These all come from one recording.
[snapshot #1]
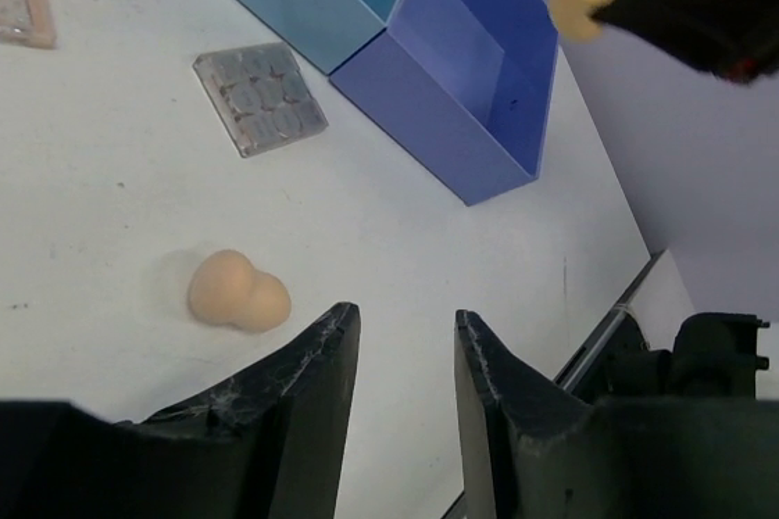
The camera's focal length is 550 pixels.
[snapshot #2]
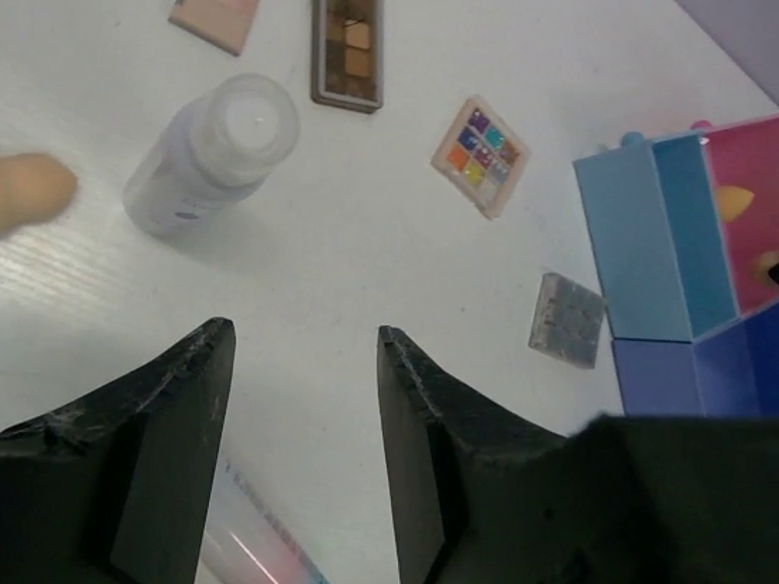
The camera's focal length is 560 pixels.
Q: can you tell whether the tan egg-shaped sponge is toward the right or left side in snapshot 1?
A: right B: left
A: B
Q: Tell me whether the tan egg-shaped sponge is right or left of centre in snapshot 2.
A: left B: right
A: A
